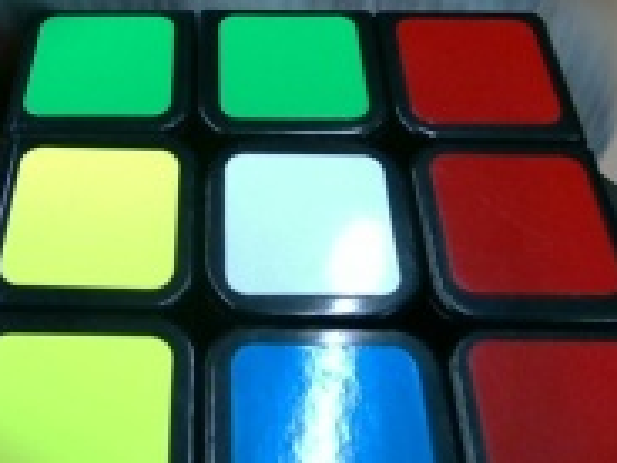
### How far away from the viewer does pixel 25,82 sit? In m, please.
~0.084 m.

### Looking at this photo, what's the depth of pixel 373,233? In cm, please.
~7.8 cm.

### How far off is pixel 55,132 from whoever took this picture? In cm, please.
~8.0 cm.

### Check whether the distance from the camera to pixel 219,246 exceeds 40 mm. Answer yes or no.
Yes.

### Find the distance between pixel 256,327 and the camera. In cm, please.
~7.1 cm.

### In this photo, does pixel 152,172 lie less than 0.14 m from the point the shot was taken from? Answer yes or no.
Yes.

